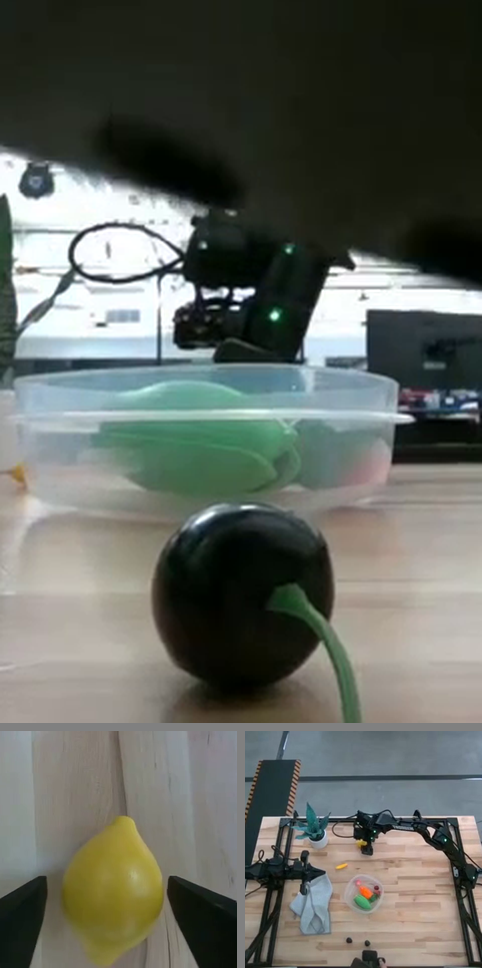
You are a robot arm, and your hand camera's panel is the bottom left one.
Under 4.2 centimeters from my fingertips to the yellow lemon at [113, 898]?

yes

